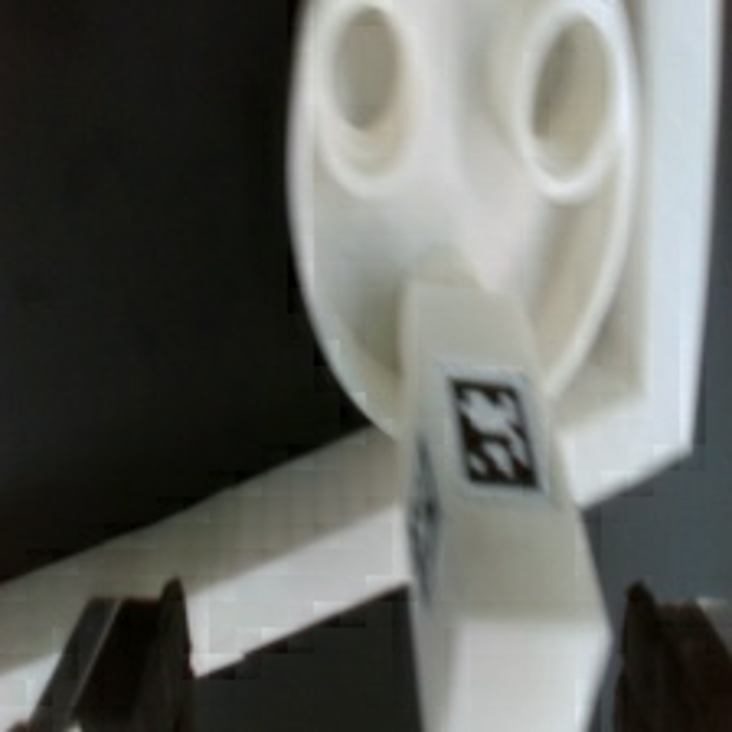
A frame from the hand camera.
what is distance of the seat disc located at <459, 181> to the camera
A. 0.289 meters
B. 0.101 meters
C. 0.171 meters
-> C
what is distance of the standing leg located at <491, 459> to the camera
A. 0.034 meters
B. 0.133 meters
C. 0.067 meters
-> B
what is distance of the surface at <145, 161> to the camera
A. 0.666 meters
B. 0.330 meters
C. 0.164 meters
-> C
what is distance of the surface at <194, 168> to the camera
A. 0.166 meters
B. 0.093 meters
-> A
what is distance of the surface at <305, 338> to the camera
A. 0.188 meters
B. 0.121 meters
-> A
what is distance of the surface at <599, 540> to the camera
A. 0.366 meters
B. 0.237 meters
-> B
